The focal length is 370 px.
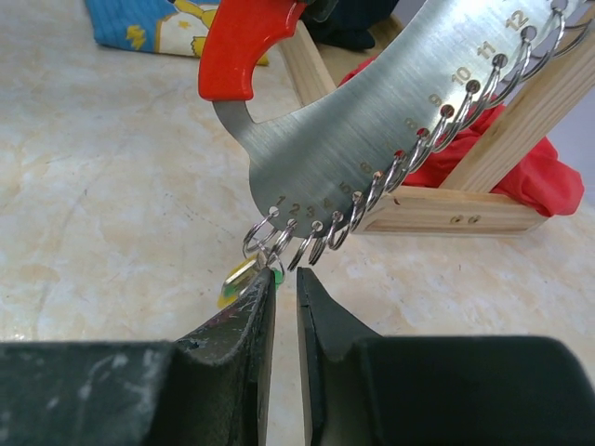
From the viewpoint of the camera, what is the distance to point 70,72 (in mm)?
361

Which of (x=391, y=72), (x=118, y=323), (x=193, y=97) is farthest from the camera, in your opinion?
(x=193, y=97)

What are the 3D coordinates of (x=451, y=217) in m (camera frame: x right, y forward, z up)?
(0.149, 0.352, 0.008)

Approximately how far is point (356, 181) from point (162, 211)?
0.666 ft

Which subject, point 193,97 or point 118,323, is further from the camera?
point 193,97

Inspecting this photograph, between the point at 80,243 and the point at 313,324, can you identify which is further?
the point at 80,243

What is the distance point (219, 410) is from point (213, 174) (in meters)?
0.295

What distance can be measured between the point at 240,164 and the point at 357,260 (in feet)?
0.468

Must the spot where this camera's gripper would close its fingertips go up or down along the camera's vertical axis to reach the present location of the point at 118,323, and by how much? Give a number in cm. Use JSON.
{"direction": "down", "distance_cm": 4.0}

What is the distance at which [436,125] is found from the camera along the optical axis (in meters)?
0.118

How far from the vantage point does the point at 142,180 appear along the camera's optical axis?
0.985 feet

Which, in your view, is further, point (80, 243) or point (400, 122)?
point (80, 243)

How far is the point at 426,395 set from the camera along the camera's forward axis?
3.1cm

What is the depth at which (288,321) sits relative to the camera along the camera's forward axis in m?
0.259

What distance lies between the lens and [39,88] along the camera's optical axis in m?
0.332

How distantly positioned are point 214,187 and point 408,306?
0.639ft

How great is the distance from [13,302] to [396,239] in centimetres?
29.9

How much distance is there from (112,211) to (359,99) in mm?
222

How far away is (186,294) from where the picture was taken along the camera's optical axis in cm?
24.8

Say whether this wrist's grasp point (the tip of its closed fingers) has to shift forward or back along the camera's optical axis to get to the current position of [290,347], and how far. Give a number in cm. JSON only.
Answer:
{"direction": "forward", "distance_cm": 9.8}

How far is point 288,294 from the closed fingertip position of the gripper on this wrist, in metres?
0.128

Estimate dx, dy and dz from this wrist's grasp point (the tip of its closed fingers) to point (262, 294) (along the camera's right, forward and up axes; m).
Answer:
(-0.007, -0.039, 0.000)

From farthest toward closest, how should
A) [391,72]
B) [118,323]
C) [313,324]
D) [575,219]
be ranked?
[575,219] → [118,323] → [391,72] → [313,324]

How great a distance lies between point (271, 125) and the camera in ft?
0.429

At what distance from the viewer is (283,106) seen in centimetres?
44.2

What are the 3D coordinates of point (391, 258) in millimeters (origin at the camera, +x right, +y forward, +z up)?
(86, 332, -30)

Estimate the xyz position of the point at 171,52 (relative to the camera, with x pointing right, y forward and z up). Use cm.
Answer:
(-15.0, 43.0, 20.7)
